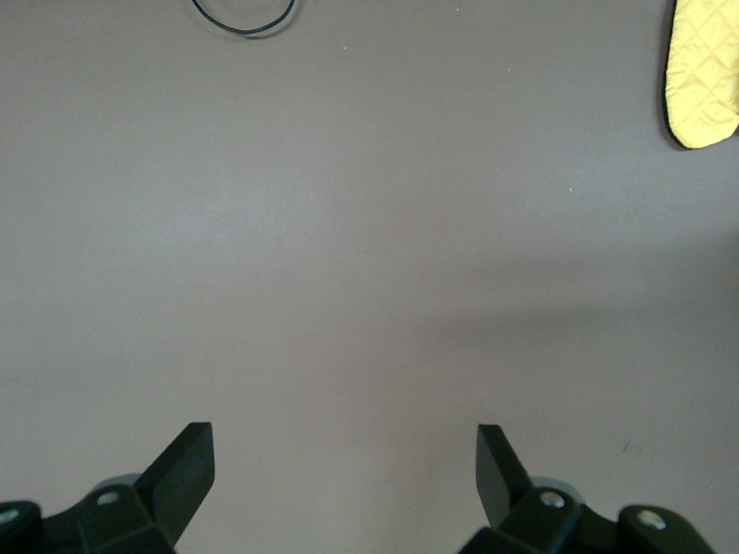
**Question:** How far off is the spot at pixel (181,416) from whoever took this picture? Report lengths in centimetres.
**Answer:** 64.4

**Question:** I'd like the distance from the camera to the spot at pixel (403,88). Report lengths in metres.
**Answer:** 0.592

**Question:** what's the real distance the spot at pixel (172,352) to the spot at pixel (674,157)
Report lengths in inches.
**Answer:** 29.2

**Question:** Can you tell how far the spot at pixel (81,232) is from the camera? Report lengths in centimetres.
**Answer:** 61.8

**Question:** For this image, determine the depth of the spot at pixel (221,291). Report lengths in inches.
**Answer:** 24.6

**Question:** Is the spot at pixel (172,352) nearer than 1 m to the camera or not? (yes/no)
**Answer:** yes

